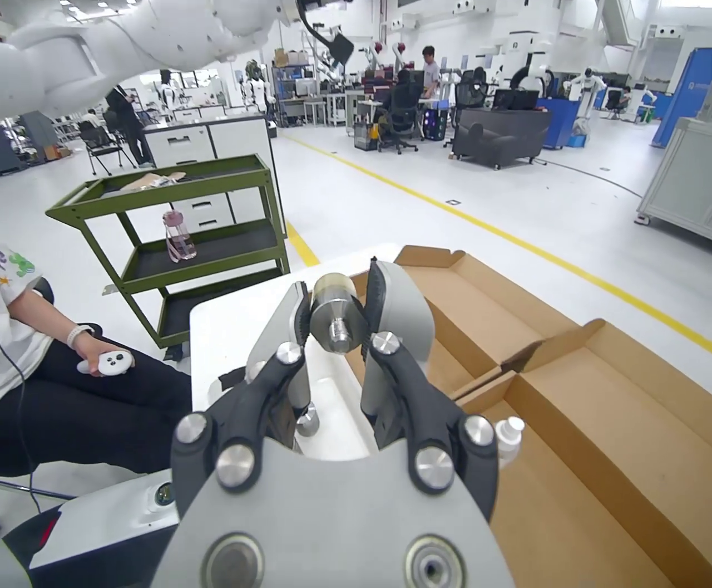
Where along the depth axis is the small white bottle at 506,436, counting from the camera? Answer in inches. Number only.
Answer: 10.6
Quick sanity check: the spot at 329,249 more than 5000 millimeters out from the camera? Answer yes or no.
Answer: No.
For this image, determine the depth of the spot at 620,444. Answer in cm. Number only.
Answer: 29.5
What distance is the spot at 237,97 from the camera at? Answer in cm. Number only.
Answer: 489.6
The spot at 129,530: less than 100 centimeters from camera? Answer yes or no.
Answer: Yes.
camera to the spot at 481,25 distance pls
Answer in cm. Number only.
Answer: 455.5
